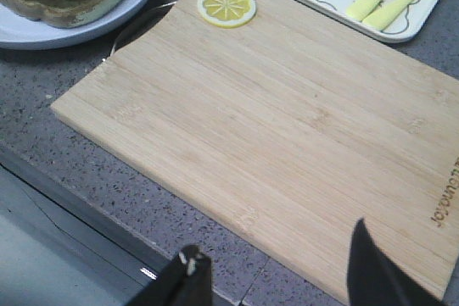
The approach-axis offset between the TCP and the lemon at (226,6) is 34 centimetres.
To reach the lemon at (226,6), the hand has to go left.
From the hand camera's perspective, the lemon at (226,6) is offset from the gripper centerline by 7 centimetres up.
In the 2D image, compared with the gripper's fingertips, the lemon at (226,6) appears higher.
